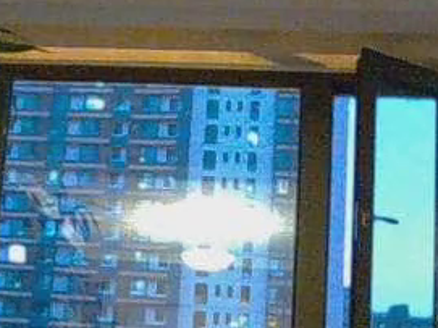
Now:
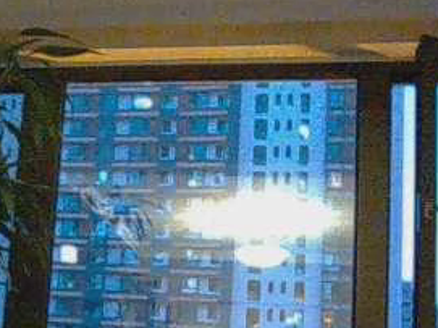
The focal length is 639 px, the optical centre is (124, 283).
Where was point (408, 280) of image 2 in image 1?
[346, 286]
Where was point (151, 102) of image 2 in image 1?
[102, 103]
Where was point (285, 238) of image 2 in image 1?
[232, 242]
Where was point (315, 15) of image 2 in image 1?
[262, 23]
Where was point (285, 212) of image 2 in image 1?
[232, 217]
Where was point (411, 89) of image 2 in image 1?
[352, 101]
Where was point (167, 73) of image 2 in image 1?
[117, 74]
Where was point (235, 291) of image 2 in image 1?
[182, 294]
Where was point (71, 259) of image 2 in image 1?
[20, 258]
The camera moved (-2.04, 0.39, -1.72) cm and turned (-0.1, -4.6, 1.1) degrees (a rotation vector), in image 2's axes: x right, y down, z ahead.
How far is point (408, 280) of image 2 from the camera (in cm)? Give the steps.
Same point in image 1: (346, 286)
Lens distortion: small
Corrected for the turn = (346, 286) rotated by (0.1, 4.6, -1.1) degrees = (405, 280)
Parallax in x = 405 - 408 = -3 px, too small to triangulate
Depth ≈ 241.7 cm
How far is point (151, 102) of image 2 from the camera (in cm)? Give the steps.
Same point in image 1: (102, 103)
Lens distortion: small
Corrected for the turn = (102, 103) rotated by (0.1, 4.6, -1.1) degrees = (150, 102)
Parallax in x = 150 - 151 = -1 px, too small to triangulate
Depth ≈ 266.0 cm
